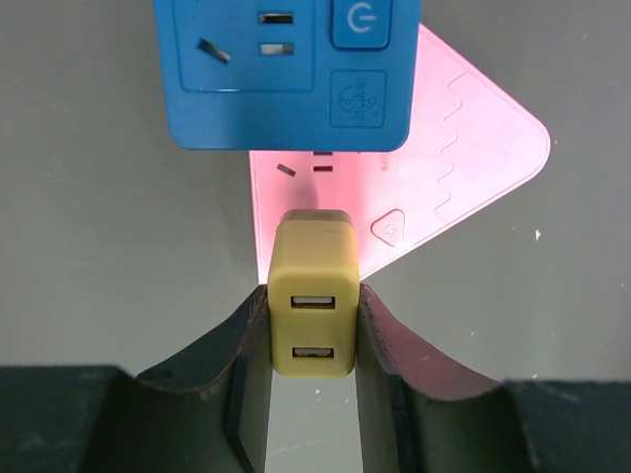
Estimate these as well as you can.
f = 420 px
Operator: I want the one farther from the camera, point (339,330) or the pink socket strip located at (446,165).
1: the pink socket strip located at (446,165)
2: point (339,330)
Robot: 1
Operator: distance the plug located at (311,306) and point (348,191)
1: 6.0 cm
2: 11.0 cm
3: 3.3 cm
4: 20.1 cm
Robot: 1
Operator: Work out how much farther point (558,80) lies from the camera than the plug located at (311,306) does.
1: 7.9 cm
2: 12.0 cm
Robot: 1
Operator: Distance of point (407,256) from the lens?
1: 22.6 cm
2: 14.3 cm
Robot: 1
